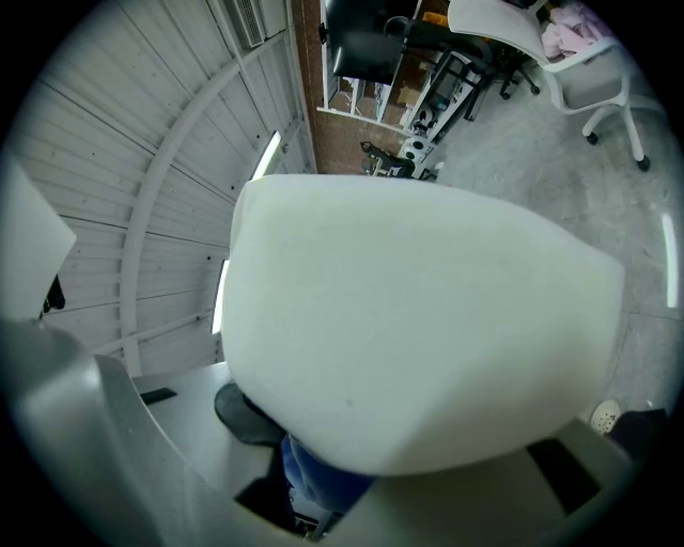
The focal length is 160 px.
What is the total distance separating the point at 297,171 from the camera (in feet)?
14.25

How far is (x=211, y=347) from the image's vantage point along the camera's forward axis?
2.58 m

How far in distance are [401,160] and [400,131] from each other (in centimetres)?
60.9

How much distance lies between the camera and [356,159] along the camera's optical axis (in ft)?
12.62

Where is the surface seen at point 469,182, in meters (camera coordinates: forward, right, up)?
(1.200, 1.227, 0.859)

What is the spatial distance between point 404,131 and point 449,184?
4.088ft

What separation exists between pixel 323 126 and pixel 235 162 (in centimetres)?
226.7

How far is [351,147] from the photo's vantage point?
3.43 m

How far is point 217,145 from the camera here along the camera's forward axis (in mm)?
1465

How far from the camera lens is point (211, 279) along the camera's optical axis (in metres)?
2.26

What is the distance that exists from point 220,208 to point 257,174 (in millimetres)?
765

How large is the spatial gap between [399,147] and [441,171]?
5.984ft

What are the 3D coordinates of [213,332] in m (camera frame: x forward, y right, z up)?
(2.020, -2.006, -0.960)

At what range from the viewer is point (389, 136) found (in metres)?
2.70

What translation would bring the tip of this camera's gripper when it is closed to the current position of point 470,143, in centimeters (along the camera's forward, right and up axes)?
(106.8, 137.7, 141.6)

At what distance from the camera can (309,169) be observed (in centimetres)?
491.6

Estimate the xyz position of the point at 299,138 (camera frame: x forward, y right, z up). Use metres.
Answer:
(3.473, -1.125, 3.501)

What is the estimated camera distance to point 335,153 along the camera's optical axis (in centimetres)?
381.3

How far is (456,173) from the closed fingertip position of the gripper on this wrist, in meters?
2.17

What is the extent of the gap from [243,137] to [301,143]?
2.41 m
